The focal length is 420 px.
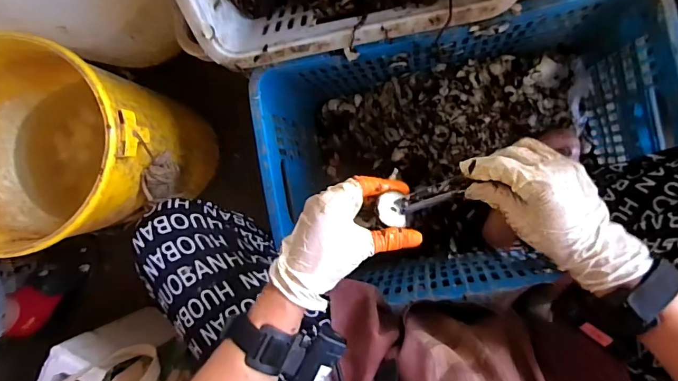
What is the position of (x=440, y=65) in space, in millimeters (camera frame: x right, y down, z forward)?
(161, -199, 656)

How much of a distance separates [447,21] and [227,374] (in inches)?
15.88

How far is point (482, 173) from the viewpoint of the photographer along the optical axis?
0.366m

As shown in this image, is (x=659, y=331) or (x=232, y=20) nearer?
(x=659, y=331)

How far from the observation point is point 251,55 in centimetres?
49.1

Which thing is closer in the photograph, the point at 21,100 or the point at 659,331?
the point at 659,331

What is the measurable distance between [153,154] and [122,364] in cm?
33.7

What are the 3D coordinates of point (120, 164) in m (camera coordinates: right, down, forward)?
(-0.293, -0.036, 0.581)

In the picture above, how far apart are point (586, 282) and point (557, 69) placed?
0.466m

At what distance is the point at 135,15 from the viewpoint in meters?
0.686

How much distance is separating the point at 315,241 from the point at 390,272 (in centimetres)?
33.9

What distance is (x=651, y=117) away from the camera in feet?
1.697

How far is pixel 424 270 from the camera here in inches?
25.26

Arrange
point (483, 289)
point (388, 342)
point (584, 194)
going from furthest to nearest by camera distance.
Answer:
point (483, 289) → point (388, 342) → point (584, 194)

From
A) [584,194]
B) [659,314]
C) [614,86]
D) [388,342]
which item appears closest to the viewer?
[659,314]

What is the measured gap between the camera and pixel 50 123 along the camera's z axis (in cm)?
78.3

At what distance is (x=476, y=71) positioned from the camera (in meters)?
0.666

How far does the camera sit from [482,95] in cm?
66.7

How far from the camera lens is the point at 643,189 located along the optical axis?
41.5cm

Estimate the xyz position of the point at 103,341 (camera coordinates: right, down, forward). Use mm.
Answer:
(-374, 239, 703)

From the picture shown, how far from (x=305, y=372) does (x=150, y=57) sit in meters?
0.692

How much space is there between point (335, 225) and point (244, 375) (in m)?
0.142

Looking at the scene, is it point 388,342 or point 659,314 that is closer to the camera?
point 659,314
